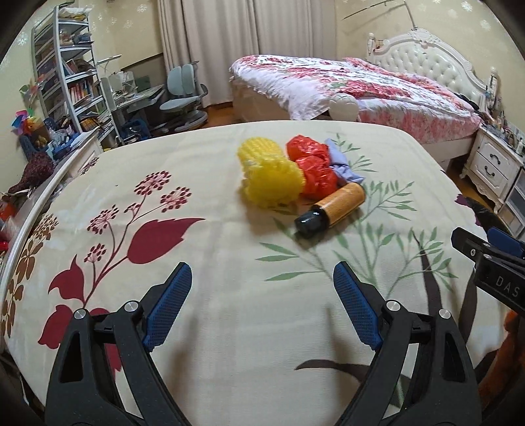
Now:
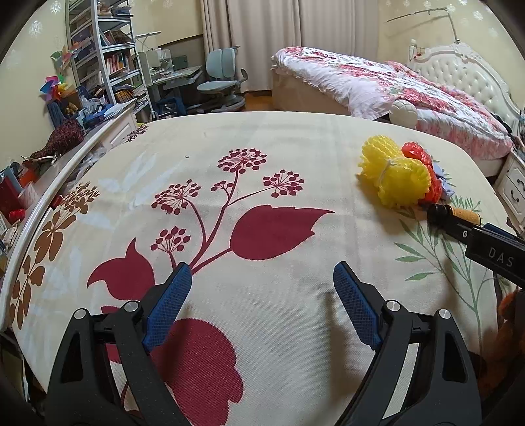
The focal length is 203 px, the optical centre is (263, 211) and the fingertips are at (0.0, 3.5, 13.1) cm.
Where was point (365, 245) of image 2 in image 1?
[225, 247]
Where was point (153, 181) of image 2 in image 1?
[91, 208]
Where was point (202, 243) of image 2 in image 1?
[112, 254]
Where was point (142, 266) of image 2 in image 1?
[78, 275]
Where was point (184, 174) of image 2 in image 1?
[111, 200]
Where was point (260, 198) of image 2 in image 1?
[153, 214]
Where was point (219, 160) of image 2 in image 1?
[137, 185]
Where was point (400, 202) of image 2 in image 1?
[275, 200]
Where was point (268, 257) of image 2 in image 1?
[148, 261]
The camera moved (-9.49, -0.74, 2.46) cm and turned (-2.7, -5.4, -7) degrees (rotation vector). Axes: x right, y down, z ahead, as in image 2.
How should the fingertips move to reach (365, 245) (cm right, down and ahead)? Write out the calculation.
Same point in image 1: (225, 247)
Lens distortion: too large to triangulate
Depth by eye ≈ 13.9 cm
Right of the camera ≈ 7.7 cm
Down from the camera ≈ 2.5 cm
Offset = (right, down, depth) − fingertips = (7.7, 2.5, 13.9) − (0.0, 3.5, 13.1) = (7.7, -1.0, 0.8) cm
Between the fingers? no
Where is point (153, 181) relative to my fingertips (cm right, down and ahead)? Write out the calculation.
Same point in image 1: (91, 208)
Lens distortion: too large to triangulate
Depth by eye ≈ 21.4 cm
Right of the camera ≈ -13.1 cm
Down from the camera ≈ -3.6 cm
Offset = (right, down, depth) − fingertips = (-13.1, -3.6, 21.4) − (0.0, 3.5, 13.1) = (-13.1, -7.1, 8.3) cm
Between the fingers? no
